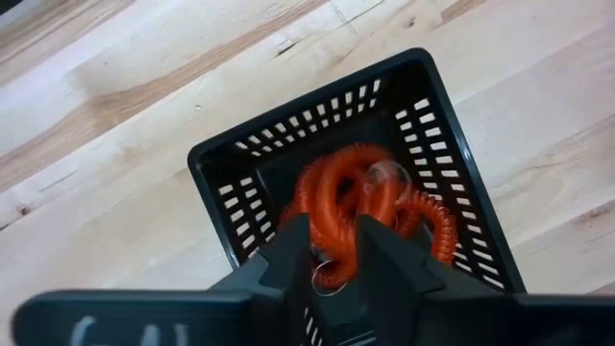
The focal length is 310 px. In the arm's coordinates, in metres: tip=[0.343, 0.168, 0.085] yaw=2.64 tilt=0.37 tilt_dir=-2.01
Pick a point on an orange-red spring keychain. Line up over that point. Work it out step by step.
Orange-red spring keychain: at (387, 201)
Spot straight below the gripper: (333, 218)
Offset right in the image ≈ 0.026 m
Offset up in the image ≈ 0.009 m
Image right, in the arm's axes = (cos(yaw), sin(yaw)) = (cos(2.64), sin(2.64)) = (-0.877, 0.481)
Image up, in the arm's axes = (-sin(yaw), cos(yaw)) = (-0.481, -0.877)
Move = offset right · image right + offset up · image up = 0.026 · (-0.877, 0.481) + 0.009 · (-0.481, -0.877) = (-0.027, 0.005) m
New position = tip + move = (0.343, 0.168) + (-0.027, 0.005) = (0.316, 0.173) m
Length of the move = √((-0.027)² + 0.005²) = 0.027 m
Lined up before the move (within 0.02 m)? 0.027 ≥ 0.02, so no
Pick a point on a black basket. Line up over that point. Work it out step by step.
Black basket: at (385, 107)
Spot straight below the gripper: (333, 218)
Offset right in the image ≈ 0.031 m
Offset up in the image ≈ 0.060 m
Image right, in the arm's axes = (cos(yaw), sin(yaw)) = (cos(2.64), sin(2.64)) = (-0.877, 0.481)
Image up, in the arm's axes = (-sin(yaw), cos(yaw)) = (-0.481, -0.877)
Move = offset right · image right + offset up · image up = 0.031 · (-0.877, 0.481) + 0.060 · (-0.481, -0.877) = (-0.056, -0.038) m
New position = tip + move = (0.343, 0.168) + (-0.056, -0.038) = (0.287, 0.130) m
Length of the move = √((-0.056)² + (-0.038)²) = 0.068 m
Lined up before the move (within 0.02 m)? 0.068 ≥ 0.02, so no
